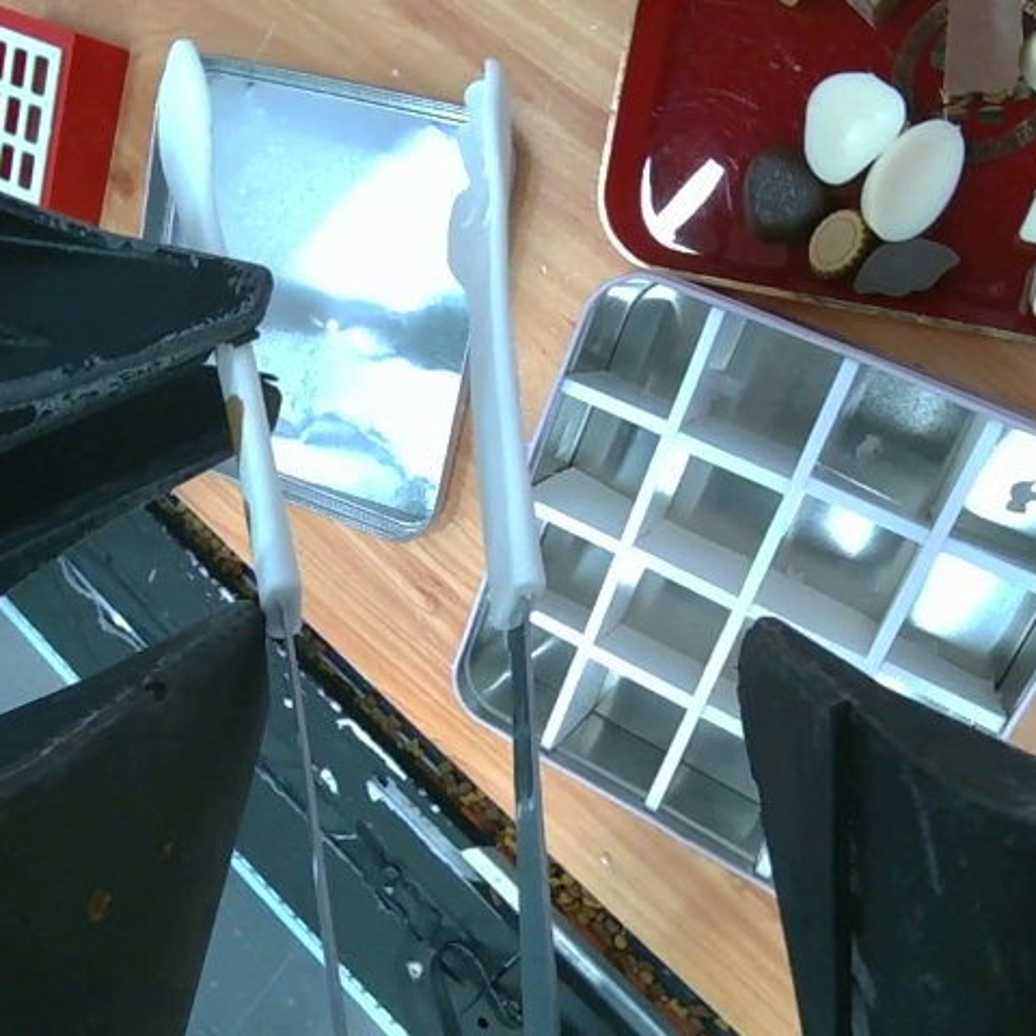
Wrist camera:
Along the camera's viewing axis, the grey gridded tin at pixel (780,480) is 30.5 cm out.
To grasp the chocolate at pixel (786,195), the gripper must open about 3.0 cm.
